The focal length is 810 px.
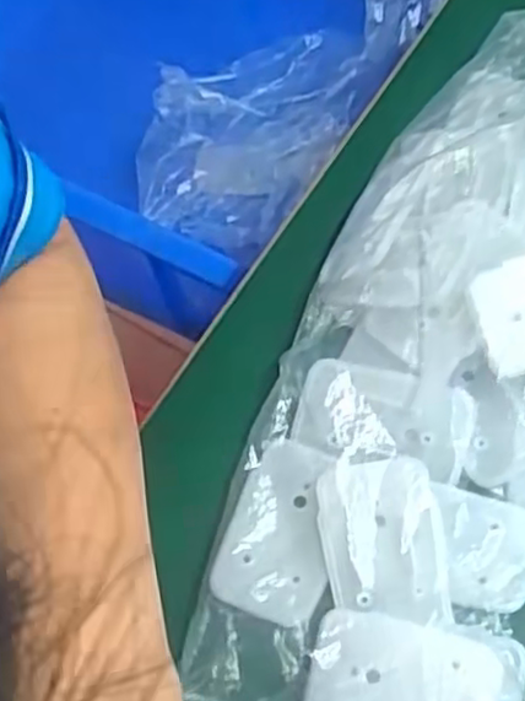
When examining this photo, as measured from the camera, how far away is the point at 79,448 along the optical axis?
283 millimetres

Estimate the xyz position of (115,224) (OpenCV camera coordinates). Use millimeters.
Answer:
(-88, -73, 520)

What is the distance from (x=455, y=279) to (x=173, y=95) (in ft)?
1.249

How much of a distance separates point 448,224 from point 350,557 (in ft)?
0.458

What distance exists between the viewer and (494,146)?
352 mm

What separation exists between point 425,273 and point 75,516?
0.160 metres

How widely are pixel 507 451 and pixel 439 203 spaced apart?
105 mm

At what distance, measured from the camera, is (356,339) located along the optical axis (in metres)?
0.336

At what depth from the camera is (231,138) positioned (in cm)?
65.0

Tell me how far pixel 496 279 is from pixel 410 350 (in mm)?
43

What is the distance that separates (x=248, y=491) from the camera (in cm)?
31.4

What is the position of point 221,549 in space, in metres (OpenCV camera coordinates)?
(-0.016, 0.076, 0.303)

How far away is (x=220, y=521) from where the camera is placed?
309 millimetres

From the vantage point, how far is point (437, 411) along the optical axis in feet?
1.047

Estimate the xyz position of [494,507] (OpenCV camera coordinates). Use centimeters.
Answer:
(9.0, 6.1, 30.1)

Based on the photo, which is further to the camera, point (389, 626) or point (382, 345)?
point (382, 345)

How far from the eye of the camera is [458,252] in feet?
1.067

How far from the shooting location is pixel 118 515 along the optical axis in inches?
10.91

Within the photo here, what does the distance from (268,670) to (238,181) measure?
45.4cm
